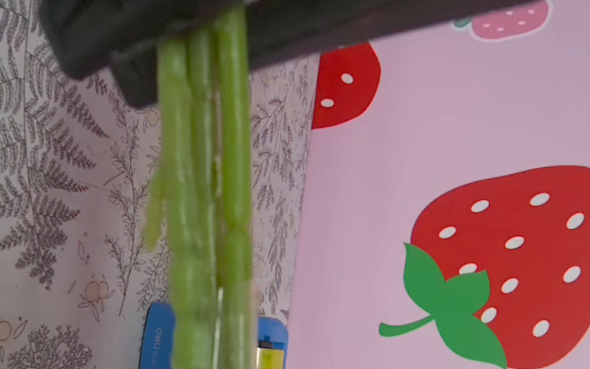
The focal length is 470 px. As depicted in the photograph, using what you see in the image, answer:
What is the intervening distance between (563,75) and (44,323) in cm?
49.3

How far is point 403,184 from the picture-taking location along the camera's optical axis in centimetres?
52.1

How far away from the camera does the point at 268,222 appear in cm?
43.4

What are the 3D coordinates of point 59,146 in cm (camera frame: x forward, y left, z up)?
(21.9, 11.6, 1.7)

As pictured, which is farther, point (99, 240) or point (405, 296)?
point (405, 296)

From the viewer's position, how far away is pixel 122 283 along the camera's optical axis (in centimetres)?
25.3

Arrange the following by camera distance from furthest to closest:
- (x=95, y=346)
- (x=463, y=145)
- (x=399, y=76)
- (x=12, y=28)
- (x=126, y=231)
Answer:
1. (x=399, y=76)
2. (x=463, y=145)
3. (x=126, y=231)
4. (x=95, y=346)
5. (x=12, y=28)

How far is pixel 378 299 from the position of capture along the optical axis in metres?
0.49

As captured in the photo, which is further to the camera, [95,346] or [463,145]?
[463,145]

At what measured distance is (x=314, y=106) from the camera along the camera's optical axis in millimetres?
587

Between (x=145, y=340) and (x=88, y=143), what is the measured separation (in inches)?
4.41

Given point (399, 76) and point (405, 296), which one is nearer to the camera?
point (405, 296)

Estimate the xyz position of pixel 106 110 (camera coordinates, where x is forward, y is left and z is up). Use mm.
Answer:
(249, 103, 37)

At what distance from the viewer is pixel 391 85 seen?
55.9 centimetres

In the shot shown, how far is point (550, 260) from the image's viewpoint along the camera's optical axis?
0.45 m

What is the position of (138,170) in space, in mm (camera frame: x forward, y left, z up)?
(270, 94, 8)

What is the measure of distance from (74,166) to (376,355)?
0.36 meters

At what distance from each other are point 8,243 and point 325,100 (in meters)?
0.44

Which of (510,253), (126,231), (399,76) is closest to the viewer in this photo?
(126,231)

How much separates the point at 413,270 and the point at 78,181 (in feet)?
1.17

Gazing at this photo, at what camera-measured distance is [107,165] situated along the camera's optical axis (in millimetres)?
248

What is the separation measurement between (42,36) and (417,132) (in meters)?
0.40

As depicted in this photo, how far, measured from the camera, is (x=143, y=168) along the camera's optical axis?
275 mm
